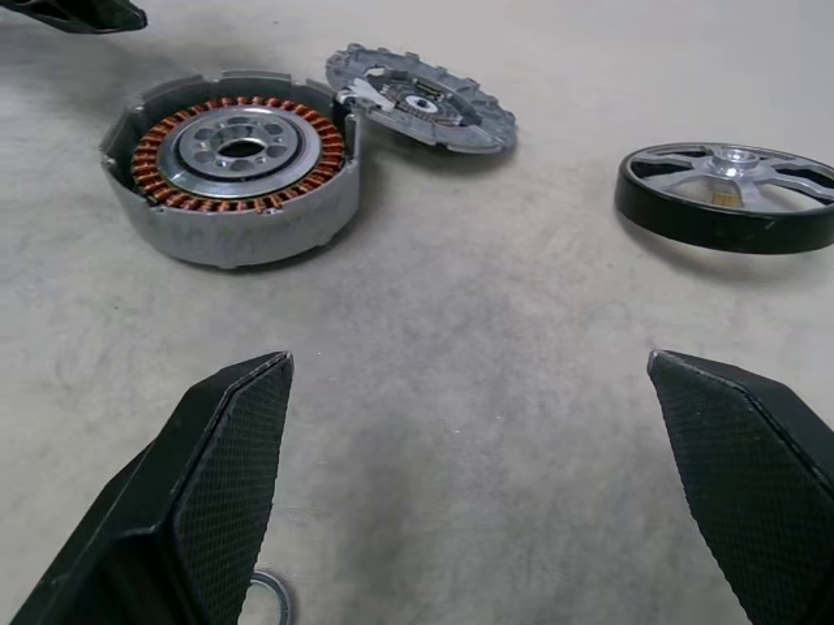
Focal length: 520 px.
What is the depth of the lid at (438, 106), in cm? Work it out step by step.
Real span: about 8.3 cm
Edge pixels: (328, 59), (515, 140)
Span in pixels = sqrt((515 - 328)^2 + (140 - 59)^2) = 204 px
Distance = focal length * real span / span in pixels = 520 * 8.3 / 204 = 21.2 cm
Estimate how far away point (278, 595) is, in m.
0.107
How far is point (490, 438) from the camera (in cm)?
13.2
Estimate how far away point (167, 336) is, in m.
0.147
